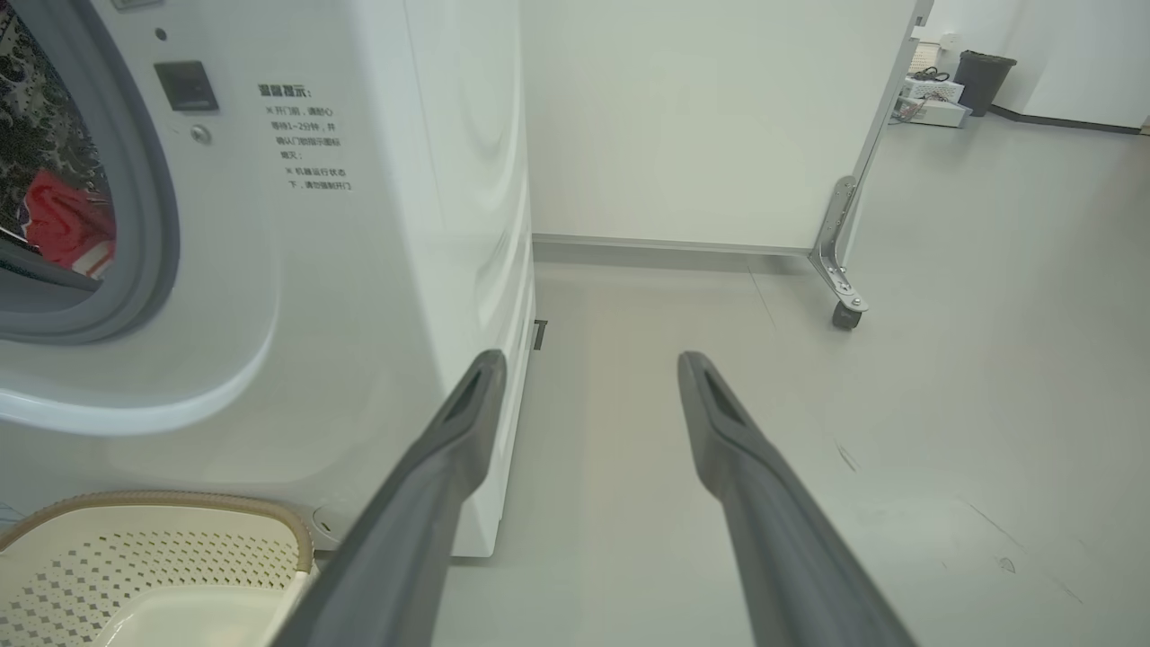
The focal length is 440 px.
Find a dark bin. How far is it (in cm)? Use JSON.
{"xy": [984, 68], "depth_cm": 205.7}
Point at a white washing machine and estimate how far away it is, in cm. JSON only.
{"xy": [241, 369], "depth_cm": 27.8}
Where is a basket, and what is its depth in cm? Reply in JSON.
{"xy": [169, 569], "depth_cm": 39.0}
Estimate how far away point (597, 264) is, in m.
0.916
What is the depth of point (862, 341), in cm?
74.8
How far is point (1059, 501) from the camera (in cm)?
51.0
